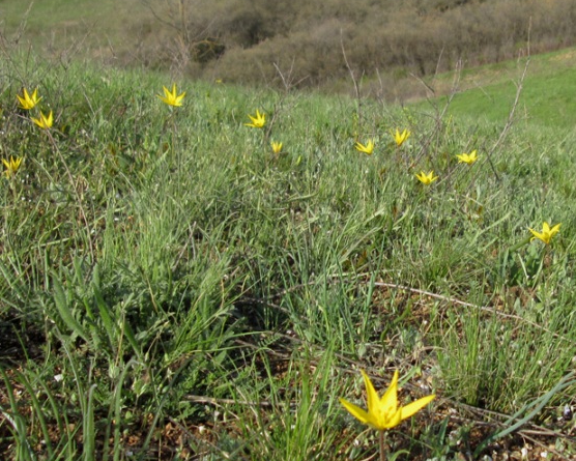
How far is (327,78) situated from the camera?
29.5 metres

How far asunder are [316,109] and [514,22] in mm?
35216

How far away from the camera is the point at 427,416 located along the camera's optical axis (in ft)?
5.44

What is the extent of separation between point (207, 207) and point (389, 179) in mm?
820

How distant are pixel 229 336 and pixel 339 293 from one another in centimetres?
38

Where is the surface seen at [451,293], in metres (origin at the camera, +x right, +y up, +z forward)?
(0.52, -0.20, 2.15)

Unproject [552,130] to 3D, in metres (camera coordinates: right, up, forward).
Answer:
(3.29, 1.25, 8.29)

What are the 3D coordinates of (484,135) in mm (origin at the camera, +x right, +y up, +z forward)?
(1441, 699, 4930)

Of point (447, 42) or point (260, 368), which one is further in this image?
point (447, 42)

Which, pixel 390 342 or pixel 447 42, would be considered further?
pixel 447 42

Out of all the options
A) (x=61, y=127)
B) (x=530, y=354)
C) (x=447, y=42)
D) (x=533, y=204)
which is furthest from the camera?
(x=447, y=42)

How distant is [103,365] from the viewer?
172 cm

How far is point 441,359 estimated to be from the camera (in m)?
1.75

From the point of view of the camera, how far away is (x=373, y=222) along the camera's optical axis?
8.10 feet

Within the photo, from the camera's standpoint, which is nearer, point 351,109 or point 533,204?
point 533,204

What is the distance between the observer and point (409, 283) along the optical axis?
2.18 metres

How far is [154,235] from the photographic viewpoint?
2.04m

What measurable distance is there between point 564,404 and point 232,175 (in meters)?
1.57

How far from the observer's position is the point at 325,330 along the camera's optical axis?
75.9 inches

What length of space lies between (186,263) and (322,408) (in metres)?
0.65

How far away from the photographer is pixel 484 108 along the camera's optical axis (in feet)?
76.3

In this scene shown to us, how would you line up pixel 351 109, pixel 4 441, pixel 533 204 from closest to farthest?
pixel 4 441
pixel 533 204
pixel 351 109

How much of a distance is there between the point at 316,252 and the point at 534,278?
28.9 inches
